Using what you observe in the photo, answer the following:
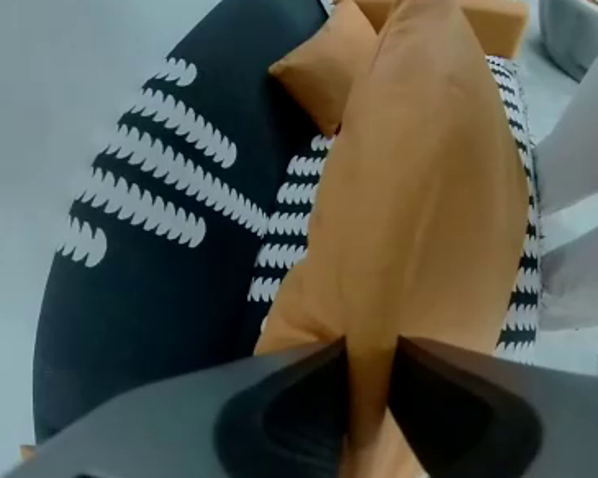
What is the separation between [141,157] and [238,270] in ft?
0.806

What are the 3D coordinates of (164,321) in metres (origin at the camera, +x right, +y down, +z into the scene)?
(-0.195, 0.119, 0.350)

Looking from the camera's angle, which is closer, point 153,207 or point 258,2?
point 153,207

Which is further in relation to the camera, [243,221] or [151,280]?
[243,221]

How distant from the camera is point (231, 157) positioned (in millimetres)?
415

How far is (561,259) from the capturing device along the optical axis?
0.289 metres

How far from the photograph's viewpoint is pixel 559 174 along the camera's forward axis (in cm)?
28.7

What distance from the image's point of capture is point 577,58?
0.528 m

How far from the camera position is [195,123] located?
35.4 cm

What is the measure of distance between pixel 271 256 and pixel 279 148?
0.222 m

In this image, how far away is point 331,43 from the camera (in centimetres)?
42.0

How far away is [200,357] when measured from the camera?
1.321 feet

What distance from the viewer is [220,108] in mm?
380

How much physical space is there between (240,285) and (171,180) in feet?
0.731

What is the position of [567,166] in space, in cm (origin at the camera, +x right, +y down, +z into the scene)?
(47.2, -12.5, 26.4)
